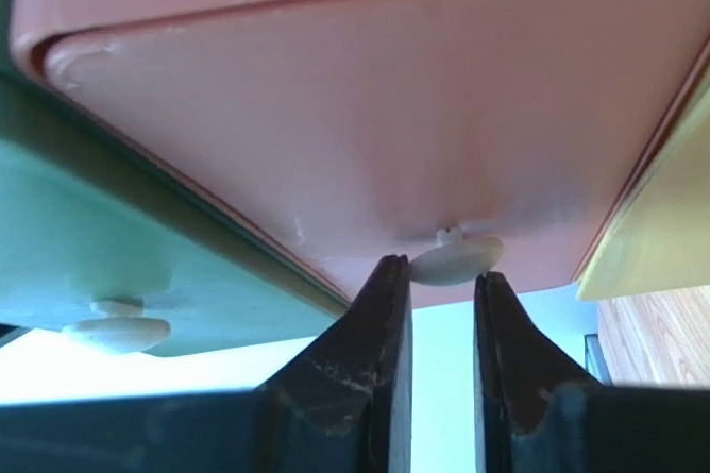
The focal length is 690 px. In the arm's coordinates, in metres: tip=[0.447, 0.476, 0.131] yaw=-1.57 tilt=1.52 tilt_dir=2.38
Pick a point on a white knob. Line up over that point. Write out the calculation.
White knob: at (456, 253)
Spot straight below the gripper: (451, 278)
Error right in the picture ≈ -0.007 m
Error up in the picture ≈ 0.011 m
Picture right, in the arm's axes = (cos(yaw), sin(yaw)) = (cos(-1.57), sin(-1.57)) = (0.001, -1.000)
Picture up, in the arm's axes = (-sin(yaw), cos(yaw)) = (1.000, 0.001)
Move = error right * picture right + error up * picture up = -0.007 * (0.001, -1.000) + 0.011 * (1.000, 0.001) = (0.011, 0.007) m
Goal = tip + move = (0.447, 0.476) + (0.011, 0.007) = (0.458, 0.483) m
Length of the move = sqrt(0.011^2 + 0.007^2) = 0.013 m
Lined up before the move (within 0.02 m)? 0.013 < 0.02, so yes
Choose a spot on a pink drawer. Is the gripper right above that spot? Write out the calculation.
Pink drawer: at (423, 107)
Spot straight below the gripper: (451, 278)
Error right in the picture ≈ -0.036 m
Error up in the picture ≈ 0.058 m
Picture right, in the arm's axes = (cos(yaw), sin(yaw)) = (cos(-1.57), sin(-1.57)) = (0.001, -1.000)
Picture up, in the arm's axes = (-sin(yaw), cos(yaw)) = (1.000, 0.001)
Move = error right * picture right + error up * picture up = -0.036 * (0.001, -1.000) + 0.058 * (1.000, 0.001) = (0.058, 0.036) m
Goal = tip + move = (0.447, 0.476) + (0.058, 0.036) = (0.505, 0.512) m
Length of the move = sqrt(0.058^2 + 0.036^2) = 0.068 m
Lined up (within 0.02 m)? 0.068 >= 0.02, so no
